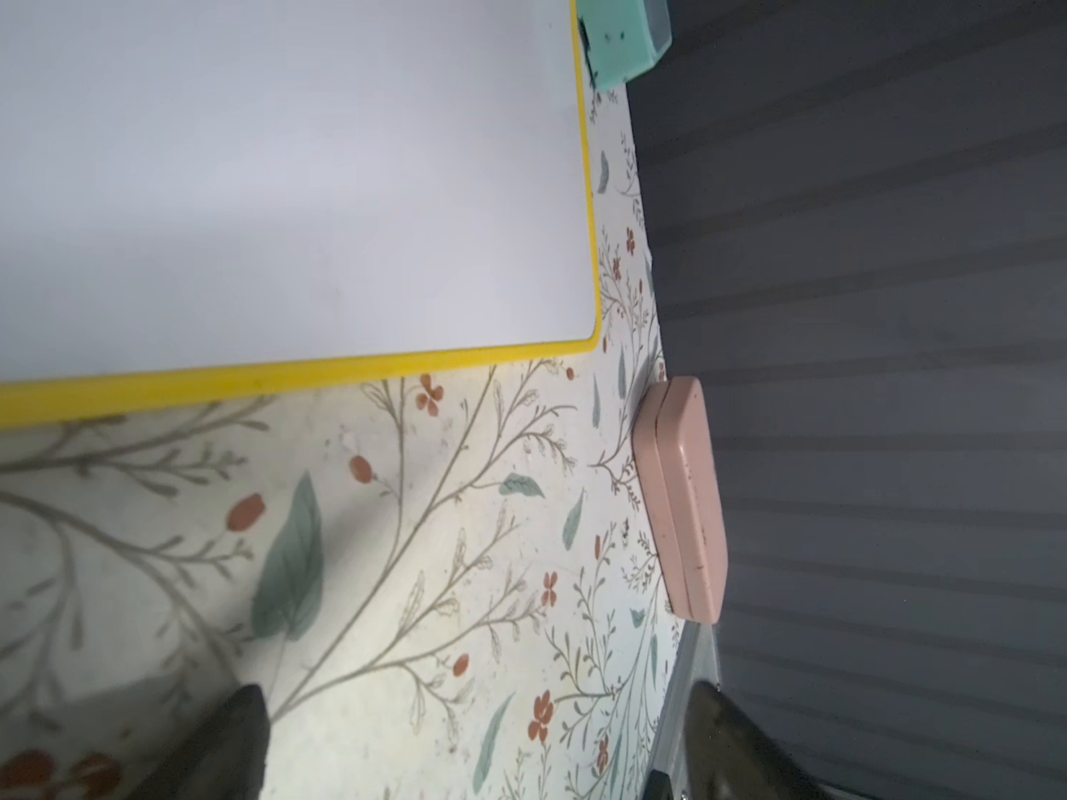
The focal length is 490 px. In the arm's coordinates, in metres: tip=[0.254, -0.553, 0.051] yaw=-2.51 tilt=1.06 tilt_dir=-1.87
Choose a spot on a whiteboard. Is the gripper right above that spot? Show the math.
Whiteboard: pixel (127, 187)
Spot straight below the gripper: (345, 665)
Error right in the image ≈ -0.049 m
Error up in the image ≈ 0.088 m
Image right, in the arm's axes = (cos(yaw), sin(yaw)) = (cos(-2.51), sin(-2.51)) = (-0.807, -0.590)
Image up, in the arm's axes = (-sin(yaw), cos(yaw)) = (0.590, -0.807)
Move = error right · image right + error up · image up = -0.049 · (-0.807, -0.590) + 0.088 · (0.590, -0.807) = (0.091, -0.042) m
New position = tip + move = (0.254, -0.553) + (0.091, -0.042) = (0.345, -0.595) m
Length of the move = √(0.091² + (-0.042)²) = 0.100 m
Lined up (within 0.02 m)? 0.100 ≥ 0.02, so no
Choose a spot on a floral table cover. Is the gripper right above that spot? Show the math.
Floral table cover: pixel (381, 548)
Spot straight below the gripper: (345, 665)
Error right in the image ≈ 0.012 m
Error up in the image ≈ 0.025 m
Image right, in the arm's axes = (cos(yaw), sin(yaw)) = (cos(-2.51), sin(-2.51)) = (-0.807, -0.590)
Image up, in the arm's axes = (-sin(yaw), cos(yaw)) = (0.590, -0.807)
Move = error right · image right + error up · image up = 0.012 · (-0.807, -0.590) + 0.025 · (0.590, -0.807) = (0.005, -0.027) m
New position = tip + move = (0.254, -0.553) + (0.005, -0.027) = (0.259, -0.580) m
Length of the move = √(0.005² + (-0.027)²) = 0.027 m
Lined up (within 0.02 m)? 0.027 ≥ 0.02, so no
